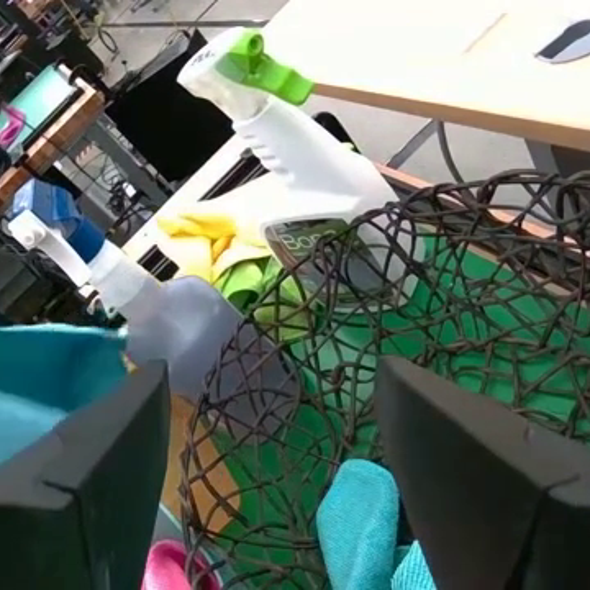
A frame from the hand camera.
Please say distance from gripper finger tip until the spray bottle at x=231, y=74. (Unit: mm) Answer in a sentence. Right now, the spray bottle at x=231, y=74 is 269 millimeters from the gripper tips.
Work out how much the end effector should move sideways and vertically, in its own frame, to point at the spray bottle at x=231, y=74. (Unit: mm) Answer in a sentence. Aligning the claw with the spray bottle at x=231, y=74 in the gripper's frame takes 4 millimeters left and 69 millimeters up.
